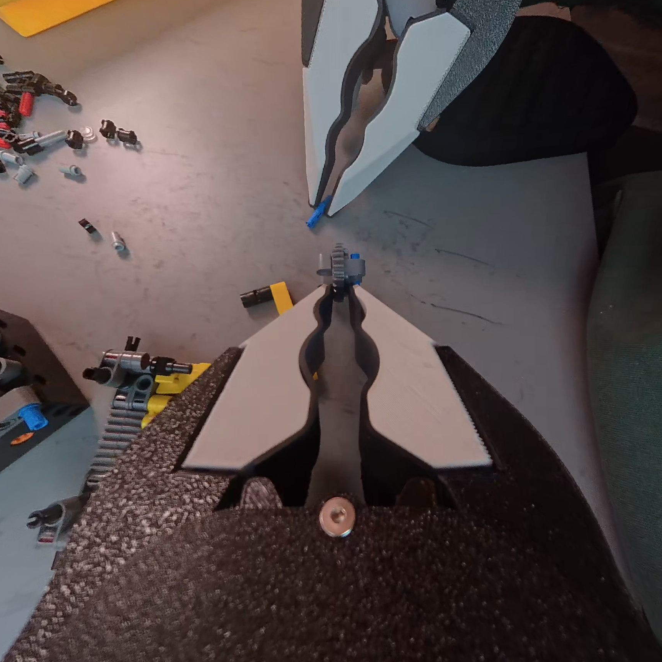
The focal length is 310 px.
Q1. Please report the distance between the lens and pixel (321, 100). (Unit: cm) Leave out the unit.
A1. 14.9

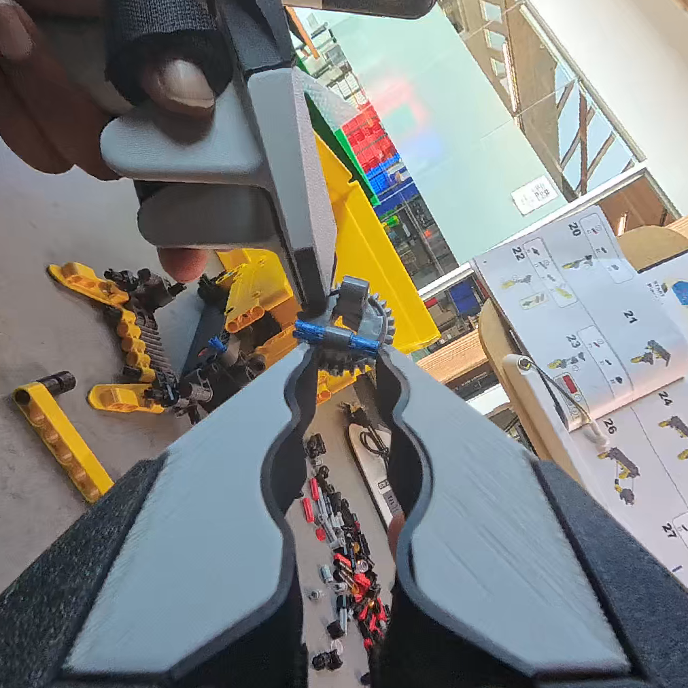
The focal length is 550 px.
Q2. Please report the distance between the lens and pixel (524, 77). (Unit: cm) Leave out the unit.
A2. 497.0

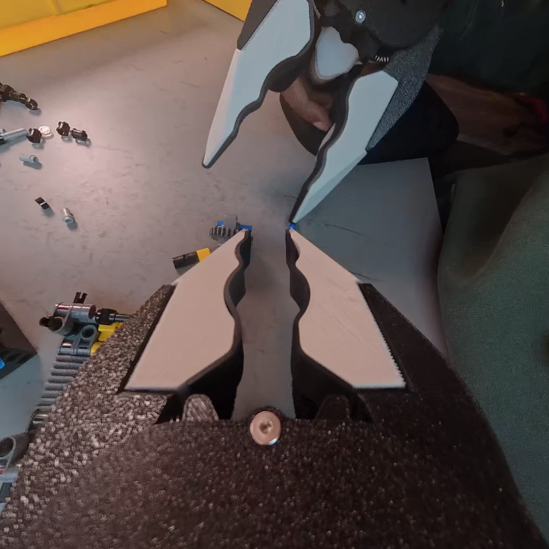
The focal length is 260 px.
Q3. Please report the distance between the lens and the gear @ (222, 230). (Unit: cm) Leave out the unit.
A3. 18.0

